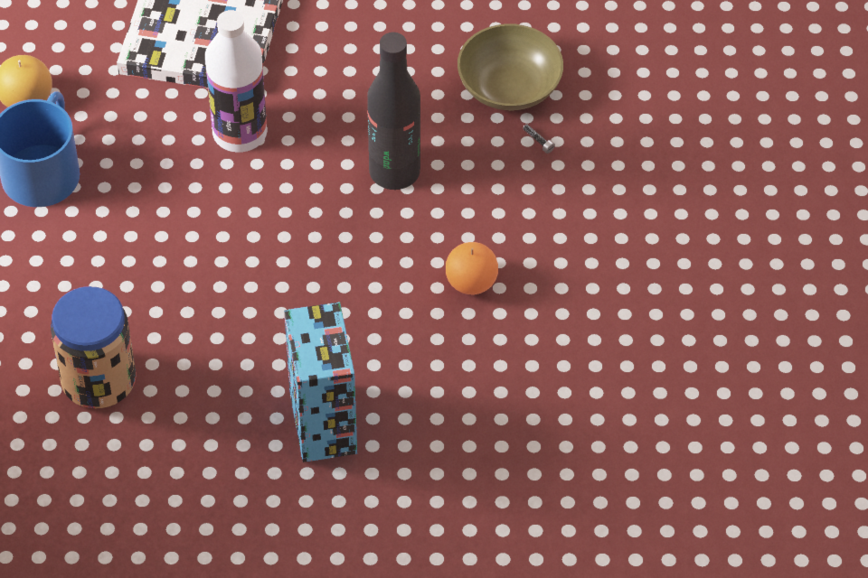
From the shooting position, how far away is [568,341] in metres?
3.15

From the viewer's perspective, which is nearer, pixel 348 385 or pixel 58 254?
pixel 348 385

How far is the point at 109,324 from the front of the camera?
3.01 metres

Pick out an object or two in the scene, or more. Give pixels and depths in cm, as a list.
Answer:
- mug (38,152): 329.6 cm
- bowl (510,66): 337.4 cm

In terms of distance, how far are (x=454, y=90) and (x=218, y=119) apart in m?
0.29

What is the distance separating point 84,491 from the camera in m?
3.04

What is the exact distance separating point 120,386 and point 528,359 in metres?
0.45

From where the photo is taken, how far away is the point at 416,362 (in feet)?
10.28

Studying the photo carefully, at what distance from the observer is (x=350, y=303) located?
10.428 ft

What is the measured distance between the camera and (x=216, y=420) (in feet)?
10.13

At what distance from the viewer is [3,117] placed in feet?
10.59

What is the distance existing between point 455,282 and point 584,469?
0.27 meters

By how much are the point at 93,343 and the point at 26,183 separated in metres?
0.31

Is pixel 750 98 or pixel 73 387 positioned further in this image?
pixel 750 98

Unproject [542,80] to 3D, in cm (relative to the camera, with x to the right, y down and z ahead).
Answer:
(13.0, -25.0, 335.7)

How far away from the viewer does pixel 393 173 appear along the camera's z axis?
3.25 m

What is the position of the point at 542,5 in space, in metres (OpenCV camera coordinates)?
(0.132, -0.347, 3.435)

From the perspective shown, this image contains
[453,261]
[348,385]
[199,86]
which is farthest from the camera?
[199,86]
